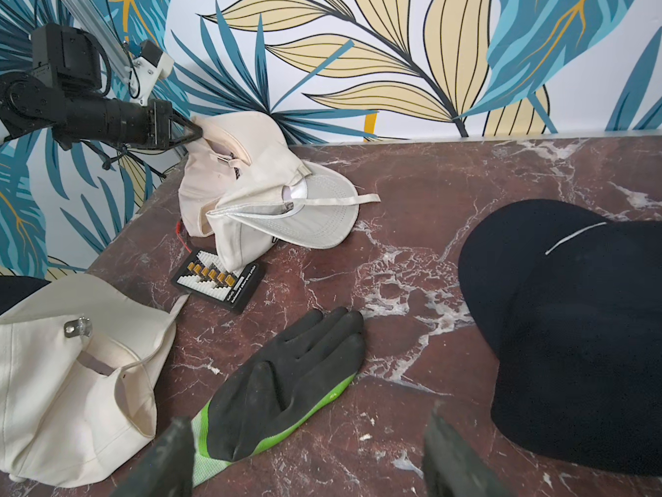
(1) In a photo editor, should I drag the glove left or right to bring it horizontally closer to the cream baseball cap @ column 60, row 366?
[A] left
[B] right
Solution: A
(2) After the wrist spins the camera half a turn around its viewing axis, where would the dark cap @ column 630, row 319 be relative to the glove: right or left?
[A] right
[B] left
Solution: B
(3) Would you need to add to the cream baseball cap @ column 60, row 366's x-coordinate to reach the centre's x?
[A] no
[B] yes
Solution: B
